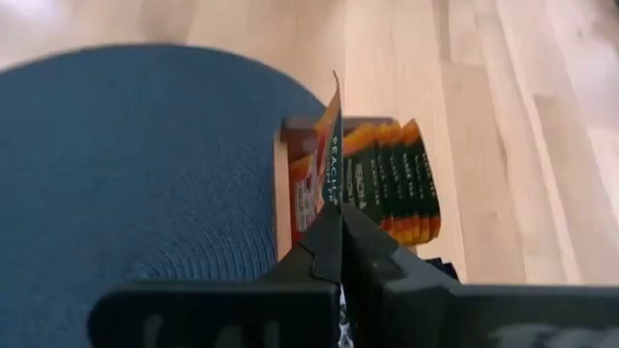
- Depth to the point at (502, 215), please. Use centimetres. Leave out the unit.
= 25.1
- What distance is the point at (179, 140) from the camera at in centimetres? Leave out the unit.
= 23.7
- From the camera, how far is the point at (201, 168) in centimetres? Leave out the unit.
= 23.1
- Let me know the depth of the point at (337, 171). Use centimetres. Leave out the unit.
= 12.1
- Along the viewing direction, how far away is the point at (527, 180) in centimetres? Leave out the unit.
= 26.7
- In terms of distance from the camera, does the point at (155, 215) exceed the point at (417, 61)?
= No.
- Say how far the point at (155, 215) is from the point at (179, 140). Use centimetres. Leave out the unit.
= 5.8
